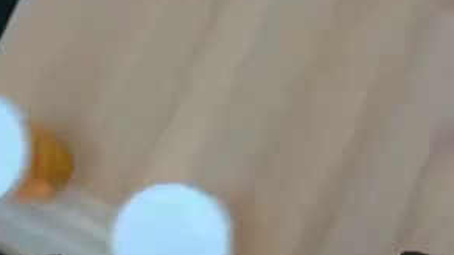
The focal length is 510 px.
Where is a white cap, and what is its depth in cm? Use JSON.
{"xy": [171, 230], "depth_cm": 18.8}
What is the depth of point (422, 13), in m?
0.384
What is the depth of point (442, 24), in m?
0.382
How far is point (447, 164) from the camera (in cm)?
37.9
